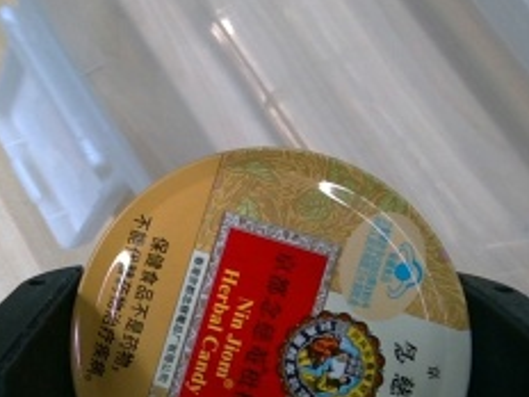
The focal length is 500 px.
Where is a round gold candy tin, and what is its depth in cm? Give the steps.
Position in the image: (270, 359)
Opposite edges: (74, 339), (468, 339)
Size in pixels = 468 - 74 = 394 px
Real size ≈ 5.9 cm
Distance = focal length · real size / size in pixels = 500 · 5.9 / 394 = 7.5 cm
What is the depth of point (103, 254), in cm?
7.6
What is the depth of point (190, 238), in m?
0.075
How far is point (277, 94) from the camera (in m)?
0.255
